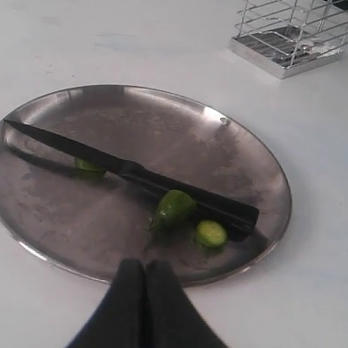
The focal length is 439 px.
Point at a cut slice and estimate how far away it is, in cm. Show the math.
Position in the image: (211, 234)
Endpoints: (196, 234), (226, 234)
Span in pixels = 226 - 196 = 30 px
Physical span ≈ 2.3 cm
Distance = focal length · physical span / span in pixels = 439 · 2.3 / 30 = 33.7 cm
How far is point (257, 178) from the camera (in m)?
0.405
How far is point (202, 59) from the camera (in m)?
0.612
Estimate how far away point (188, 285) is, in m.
0.285
